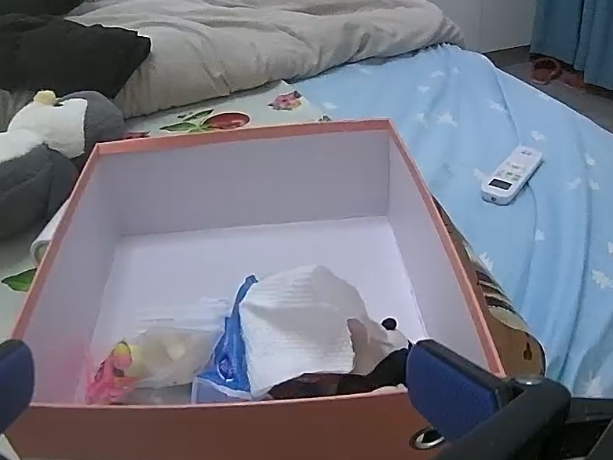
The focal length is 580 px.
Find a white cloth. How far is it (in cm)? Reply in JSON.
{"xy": [303, 329], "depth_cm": 38.1}
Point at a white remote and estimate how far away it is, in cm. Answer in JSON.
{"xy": [511, 174], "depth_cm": 63.0}
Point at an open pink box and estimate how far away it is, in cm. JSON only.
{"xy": [212, 436], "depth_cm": 30.4}
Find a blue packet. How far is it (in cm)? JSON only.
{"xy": [228, 357], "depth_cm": 39.6}
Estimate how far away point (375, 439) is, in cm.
30.1
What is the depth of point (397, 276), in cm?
53.1
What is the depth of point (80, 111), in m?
0.705
